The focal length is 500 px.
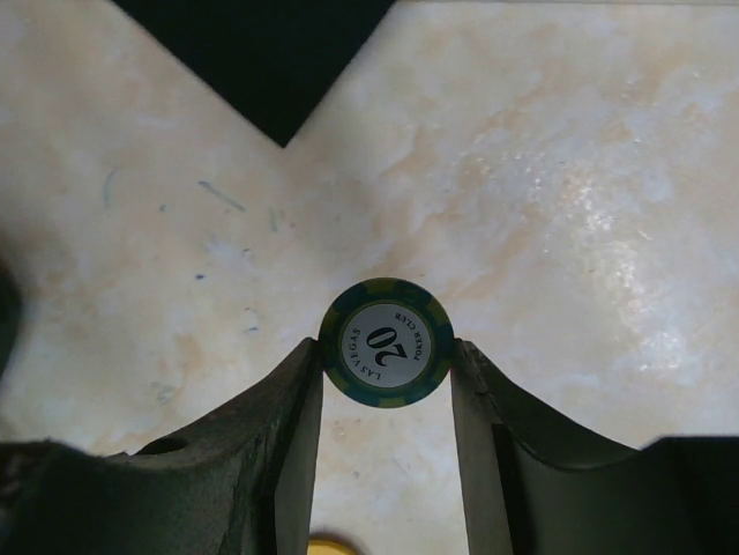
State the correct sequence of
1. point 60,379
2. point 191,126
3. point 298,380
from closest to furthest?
1. point 298,380
2. point 191,126
3. point 60,379

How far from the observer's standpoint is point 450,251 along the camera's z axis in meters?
0.21

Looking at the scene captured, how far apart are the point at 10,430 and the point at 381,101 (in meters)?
0.25

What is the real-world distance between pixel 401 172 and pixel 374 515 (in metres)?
0.16

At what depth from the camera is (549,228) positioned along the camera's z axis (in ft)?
0.68

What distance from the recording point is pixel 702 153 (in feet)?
0.63

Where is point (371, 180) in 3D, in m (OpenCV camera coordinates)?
(0.001, -0.042, 0.217)

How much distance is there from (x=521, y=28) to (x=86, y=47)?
191 mm

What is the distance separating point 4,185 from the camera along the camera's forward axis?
25.0cm

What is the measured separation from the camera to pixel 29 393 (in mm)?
265

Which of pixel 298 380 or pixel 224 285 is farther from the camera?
pixel 224 285

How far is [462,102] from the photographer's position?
20.5 cm

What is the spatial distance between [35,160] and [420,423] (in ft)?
0.72

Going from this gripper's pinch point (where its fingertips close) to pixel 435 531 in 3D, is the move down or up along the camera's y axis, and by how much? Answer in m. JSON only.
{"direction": "down", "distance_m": 0.100}

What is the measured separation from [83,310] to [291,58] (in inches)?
6.35

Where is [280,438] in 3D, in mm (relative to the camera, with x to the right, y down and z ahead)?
(-15, 26, 83)

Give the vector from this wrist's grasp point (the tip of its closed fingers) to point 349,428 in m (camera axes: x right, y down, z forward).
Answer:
(-0.017, 0.050, 0.087)

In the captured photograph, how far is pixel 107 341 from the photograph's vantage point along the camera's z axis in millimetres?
252

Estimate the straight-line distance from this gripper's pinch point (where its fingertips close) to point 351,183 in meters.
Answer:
0.10

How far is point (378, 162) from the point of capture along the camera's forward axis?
216 millimetres

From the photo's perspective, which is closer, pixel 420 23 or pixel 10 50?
pixel 420 23

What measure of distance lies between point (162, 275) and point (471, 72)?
167 mm

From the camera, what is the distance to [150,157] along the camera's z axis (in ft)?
0.77

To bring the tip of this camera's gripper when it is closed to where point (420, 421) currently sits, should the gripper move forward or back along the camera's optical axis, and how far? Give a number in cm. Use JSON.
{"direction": "forward", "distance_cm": 8.1}

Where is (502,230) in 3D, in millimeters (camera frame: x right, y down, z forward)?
(57, -20, 210)

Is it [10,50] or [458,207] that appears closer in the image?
[458,207]

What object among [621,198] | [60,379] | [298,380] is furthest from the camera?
[60,379]
